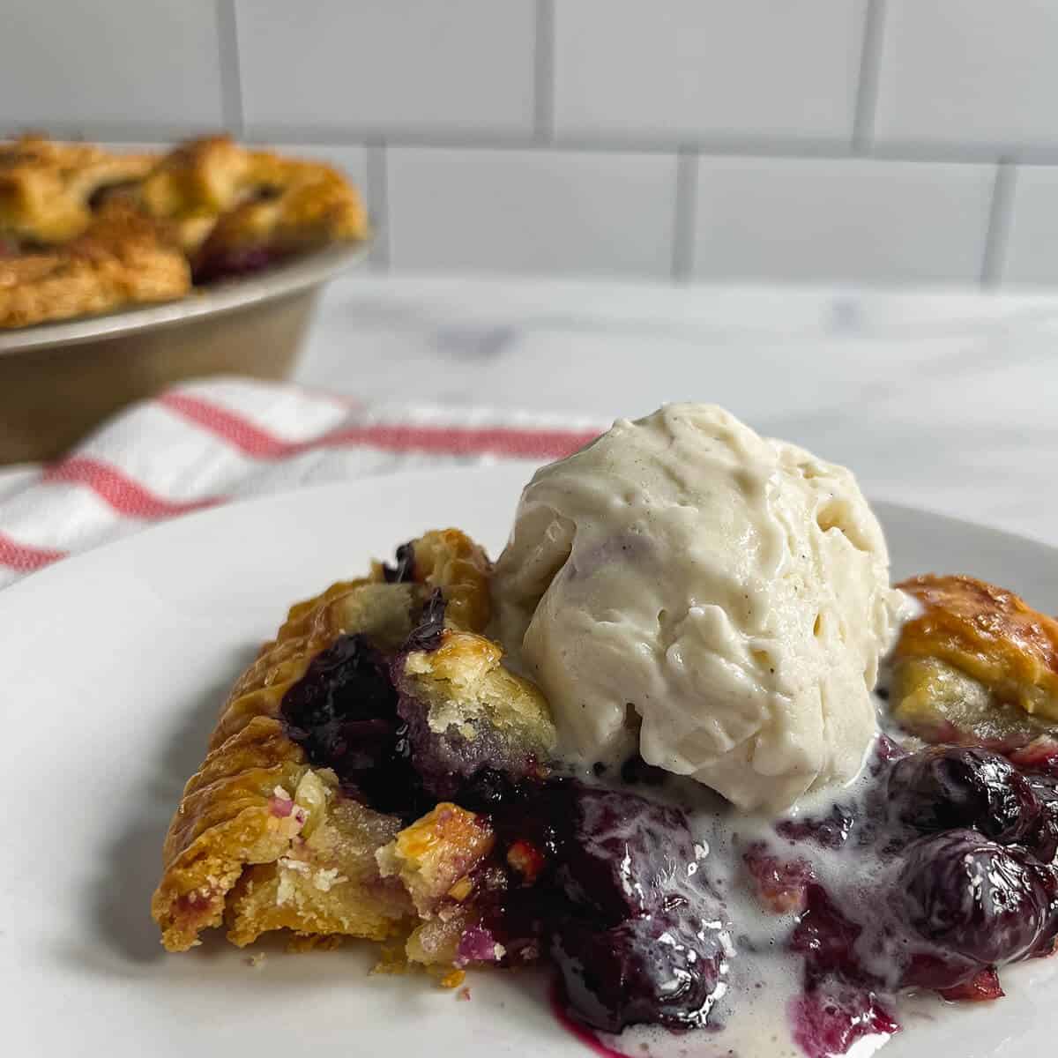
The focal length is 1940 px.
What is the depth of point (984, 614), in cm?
32.0
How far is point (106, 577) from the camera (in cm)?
35.2
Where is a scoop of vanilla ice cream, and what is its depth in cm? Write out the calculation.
Position in the image: (704, 604)
Edge pixels: (539, 471), (868, 741)
Apparent size = √((868 - 539)² + (741 - 471)²) = 426 px
Actual size ≈ 6.5 cm
Depth = focal length × actual size / apparent size = 1940 × 6.5 / 426 = 29.6 cm
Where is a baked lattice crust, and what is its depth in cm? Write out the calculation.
Position in the image: (301, 805)
Edge pixels: (249, 942), (430, 532)
Apparent size = √((430 - 249)² + (942 - 532)²) = 448 px
Actual size ≈ 6.5 cm
Depth = focal length × actual size / apparent size = 1940 × 6.5 / 448 = 28.1 cm
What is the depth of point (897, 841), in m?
0.290
